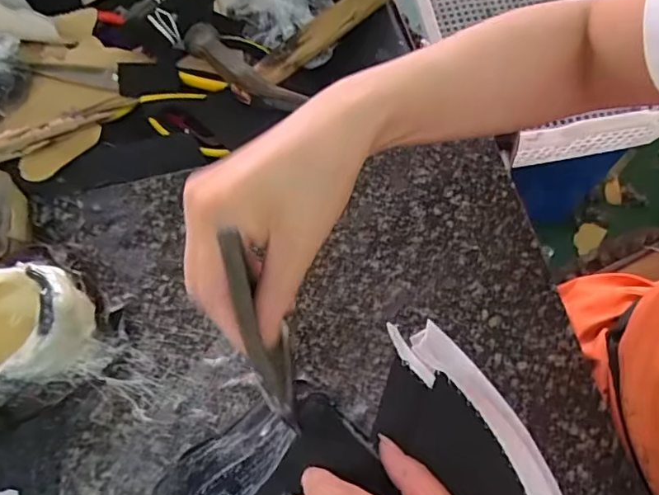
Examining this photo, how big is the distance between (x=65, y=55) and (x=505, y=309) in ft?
1.376

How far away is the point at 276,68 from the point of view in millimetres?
445

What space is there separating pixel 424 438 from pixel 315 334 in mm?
106

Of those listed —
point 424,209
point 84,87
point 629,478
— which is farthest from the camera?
point 84,87

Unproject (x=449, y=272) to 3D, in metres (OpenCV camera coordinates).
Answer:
(0.087, 0.018, 0.383)

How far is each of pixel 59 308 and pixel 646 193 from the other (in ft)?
4.141

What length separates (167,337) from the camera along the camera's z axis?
0.381 m

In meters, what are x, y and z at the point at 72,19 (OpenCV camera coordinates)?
(-0.216, -0.193, 0.478)

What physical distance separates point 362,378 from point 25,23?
15.33 inches

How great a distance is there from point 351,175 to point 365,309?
0.471 ft

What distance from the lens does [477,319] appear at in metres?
0.369

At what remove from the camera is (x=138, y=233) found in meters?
0.416

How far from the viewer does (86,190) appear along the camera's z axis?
0.431 metres

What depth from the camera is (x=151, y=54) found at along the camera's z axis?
47.0 cm

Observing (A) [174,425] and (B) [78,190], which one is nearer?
(A) [174,425]

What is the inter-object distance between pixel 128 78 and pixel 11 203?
0.440 ft

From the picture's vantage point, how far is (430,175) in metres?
0.416

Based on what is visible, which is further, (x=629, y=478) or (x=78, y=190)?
(x=78, y=190)

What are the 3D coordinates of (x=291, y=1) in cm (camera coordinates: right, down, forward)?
(-3.2, -21.8, 48.3)

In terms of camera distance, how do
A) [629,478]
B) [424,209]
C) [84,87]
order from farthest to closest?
[84,87], [424,209], [629,478]

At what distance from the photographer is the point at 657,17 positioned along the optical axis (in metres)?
0.232

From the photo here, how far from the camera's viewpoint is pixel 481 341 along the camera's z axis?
1.192ft

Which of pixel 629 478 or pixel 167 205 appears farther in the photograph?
pixel 167 205
